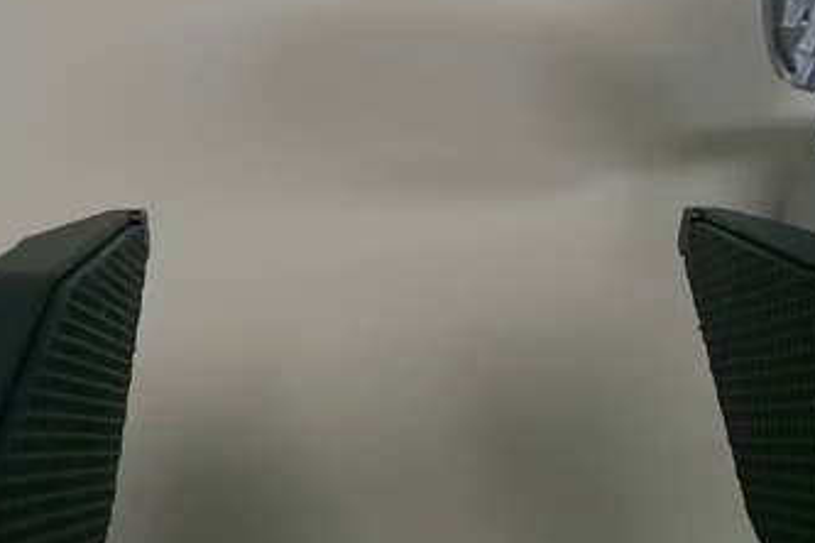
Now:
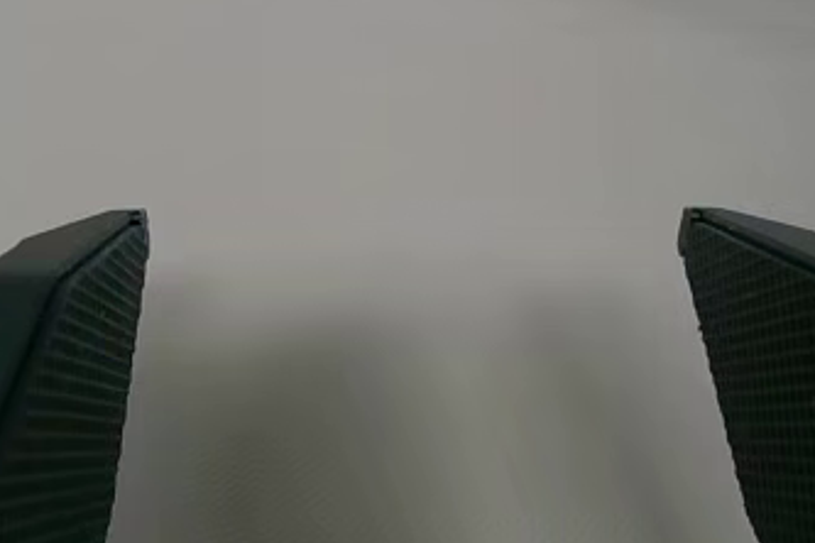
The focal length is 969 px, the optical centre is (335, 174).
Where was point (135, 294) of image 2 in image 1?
on the gripper
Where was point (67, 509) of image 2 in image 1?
on the gripper
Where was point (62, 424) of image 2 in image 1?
on the gripper
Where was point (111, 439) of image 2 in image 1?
on the gripper
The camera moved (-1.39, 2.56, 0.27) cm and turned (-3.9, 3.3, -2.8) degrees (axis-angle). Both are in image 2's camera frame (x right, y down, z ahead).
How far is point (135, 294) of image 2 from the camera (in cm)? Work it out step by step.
In image 1: it moves with the camera, so can't triangulate
Depth by eye ≈ 9.5 cm
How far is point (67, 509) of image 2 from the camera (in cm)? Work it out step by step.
In image 1: it moves with the camera, so can't triangulate
Depth by eye ≈ 7.3 cm
